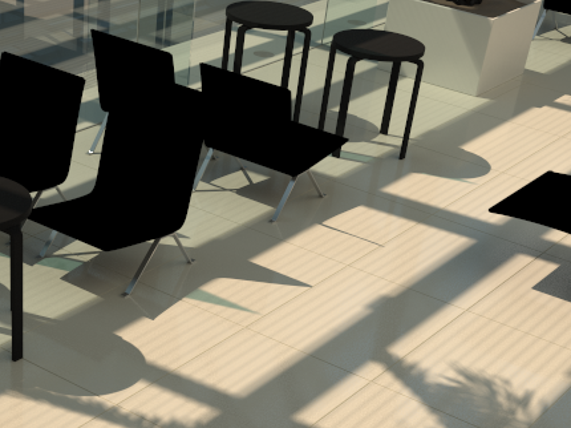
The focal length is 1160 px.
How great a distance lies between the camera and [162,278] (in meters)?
7.04

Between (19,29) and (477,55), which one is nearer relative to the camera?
(19,29)

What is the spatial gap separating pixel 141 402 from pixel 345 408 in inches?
41.3

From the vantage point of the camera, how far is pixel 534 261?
7.90 meters

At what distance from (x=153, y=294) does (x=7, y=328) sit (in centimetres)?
95

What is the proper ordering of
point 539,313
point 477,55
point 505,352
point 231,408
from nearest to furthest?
1. point 231,408
2. point 505,352
3. point 539,313
4. point 477,55

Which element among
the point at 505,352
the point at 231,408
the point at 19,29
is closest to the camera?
the point at 231,408

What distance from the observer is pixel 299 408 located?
19.3ft

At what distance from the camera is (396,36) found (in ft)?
30.9

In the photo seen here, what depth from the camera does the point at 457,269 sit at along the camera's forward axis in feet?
25.1

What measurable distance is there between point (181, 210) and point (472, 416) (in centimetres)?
217

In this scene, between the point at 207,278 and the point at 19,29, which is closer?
the point at 207,278

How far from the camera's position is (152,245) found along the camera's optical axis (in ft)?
22.6

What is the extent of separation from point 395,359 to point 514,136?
161 inches

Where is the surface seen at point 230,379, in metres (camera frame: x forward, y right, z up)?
(6.06, -0.28, -0.84)

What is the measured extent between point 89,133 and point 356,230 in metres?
2.36

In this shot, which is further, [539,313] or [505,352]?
[539,313]

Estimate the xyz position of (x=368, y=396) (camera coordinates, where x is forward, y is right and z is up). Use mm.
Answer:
(6081, 441, -933)

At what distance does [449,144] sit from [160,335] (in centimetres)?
407

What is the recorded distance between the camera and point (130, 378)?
19.5 ft

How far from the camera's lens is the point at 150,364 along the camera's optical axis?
20.0ft

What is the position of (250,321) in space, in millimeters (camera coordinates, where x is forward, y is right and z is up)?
(6686, -193, -593)

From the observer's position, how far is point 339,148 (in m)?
9.19
